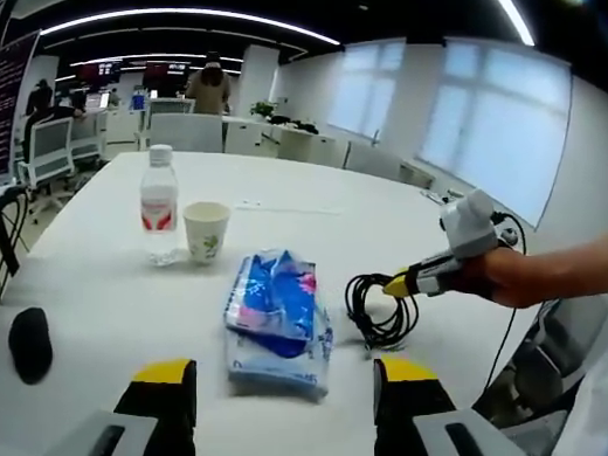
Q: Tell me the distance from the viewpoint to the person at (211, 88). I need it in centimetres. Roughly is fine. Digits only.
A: 209
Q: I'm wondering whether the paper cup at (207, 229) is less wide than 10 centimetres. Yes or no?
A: Yes
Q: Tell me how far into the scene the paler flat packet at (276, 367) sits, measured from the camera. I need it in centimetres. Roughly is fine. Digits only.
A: 23
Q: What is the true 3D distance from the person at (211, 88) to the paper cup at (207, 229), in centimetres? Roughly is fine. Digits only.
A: 255
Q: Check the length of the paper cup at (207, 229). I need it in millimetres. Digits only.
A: 95
